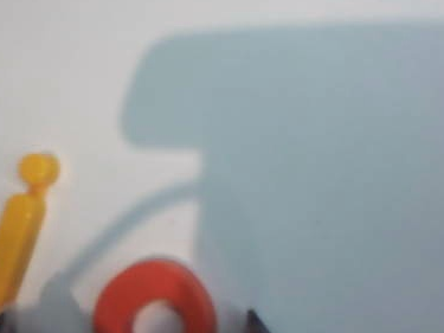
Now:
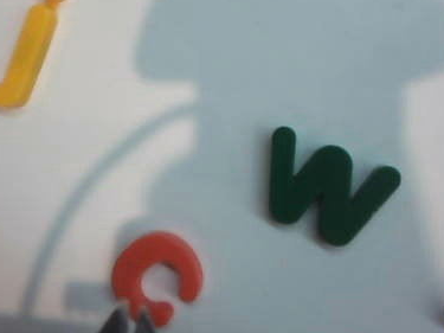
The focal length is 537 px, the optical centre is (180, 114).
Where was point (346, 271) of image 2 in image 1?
out of view
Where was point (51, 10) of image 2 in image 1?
[36, 198]
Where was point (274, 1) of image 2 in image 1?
[337, 188]
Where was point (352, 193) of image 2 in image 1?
out of view
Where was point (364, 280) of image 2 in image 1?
out of view
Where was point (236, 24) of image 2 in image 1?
[285, 219]
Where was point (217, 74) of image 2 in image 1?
[262, 291]
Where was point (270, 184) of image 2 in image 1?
out of view
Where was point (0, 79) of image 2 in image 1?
out of view
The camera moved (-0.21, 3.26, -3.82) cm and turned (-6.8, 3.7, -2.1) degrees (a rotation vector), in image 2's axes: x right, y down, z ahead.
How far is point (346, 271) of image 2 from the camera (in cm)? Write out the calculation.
Match in image 1: out of view, so can't triangulate
Depth by eye ~ 13.5 cm
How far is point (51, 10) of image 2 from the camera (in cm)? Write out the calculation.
Match in image 1: (36, 198)
Lens distortion: small
Without the rotation = (36, 198) rotated by (6.8, -3.7, 2.1) degrees = (-2, 129)
Parallax in y = 129 - 10 = 119 px
Pixels from centre = 129 - 114 = 15 px
Depth = (focal length * move down - pixels from centre * move ahead) / parallax = (537 * 3.26 - 15 * (-3.82)) / 119 = (1750.62 - (-57.3)) / 119 = 1807.92 / 119 = 15.2 cm
